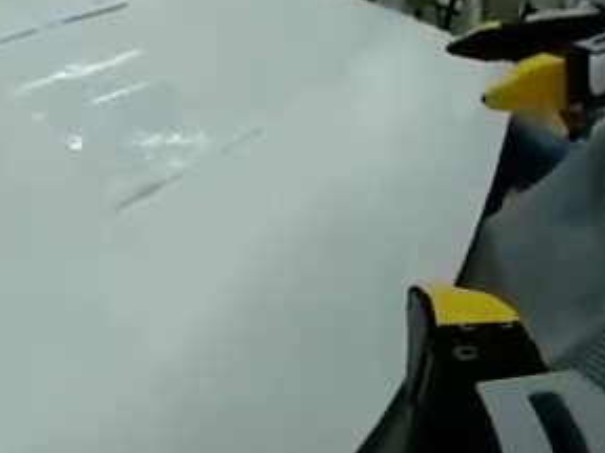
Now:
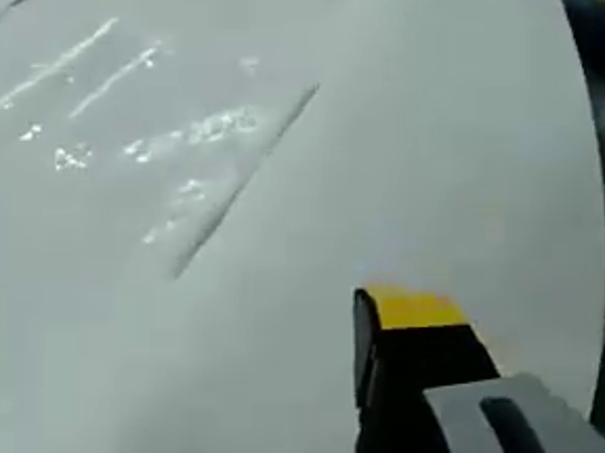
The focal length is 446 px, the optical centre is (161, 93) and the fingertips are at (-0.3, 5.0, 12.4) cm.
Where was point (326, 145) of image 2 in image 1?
[248, 167]
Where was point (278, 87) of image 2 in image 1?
[233, 125]
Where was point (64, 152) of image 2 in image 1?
[74, 136]
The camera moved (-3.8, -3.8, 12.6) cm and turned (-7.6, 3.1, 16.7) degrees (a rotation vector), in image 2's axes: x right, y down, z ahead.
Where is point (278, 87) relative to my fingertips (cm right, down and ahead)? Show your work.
Same point in image 1: (233, 125)
Lens distortion: small
Without the rotation = (233, 125) rotated by (7.6, -3.1, -16.7) degrees = (206, 48)
Shift in x = 206 - 278 = -72 px
Pixels from centre = 206 - 161 = 45 px
Depth = (focal length · move right - pixels from centre · move ahead) / shift = (446 · (-3.8) - 45 · 12.6) / (-72) = (-1694.8 - 567) / (-72) = -2261.8 / (-72) = 31.4 cm
Right of the camera ≈ 8.4 cm
Down from the camera ≈ -0.5 cm
From the fingertips = (right, down, depth) - fingertips = (8.4, -0.5, 31.4) - (-0.3, 5.0, 12.4) = (8.7, -5.5, 19.0) cm
If I closed now, would that point be between the fingertips? no
